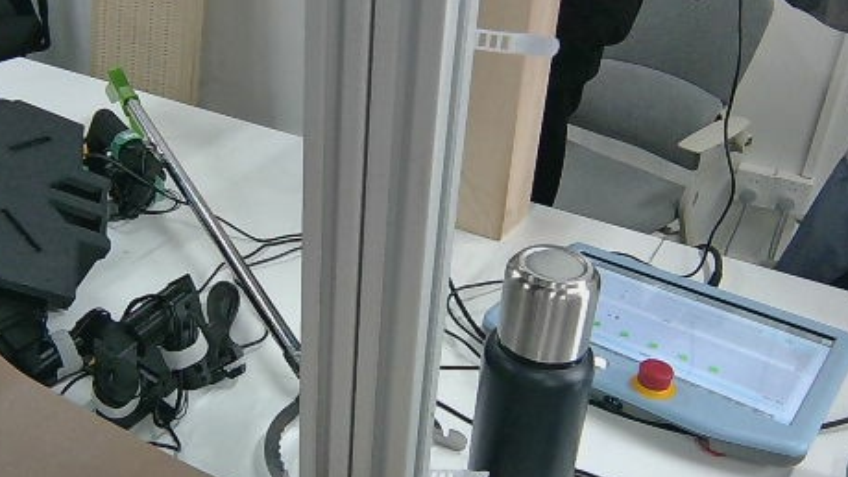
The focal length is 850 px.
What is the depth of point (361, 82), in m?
0.335
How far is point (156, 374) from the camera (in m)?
0.710
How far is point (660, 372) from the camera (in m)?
0.744
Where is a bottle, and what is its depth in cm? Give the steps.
Pixel: (538, 361)
Edges: (477, 406), (582, 421)
Size in pixels = sqrt((582 - 477)^2 + (421 - 406)^2) = 106 px
Physical size: about 6.6 cm
Distance from the camera = focal length * physical size / size in pixels = 850 * 6.6 / 106 = 52.9 cm
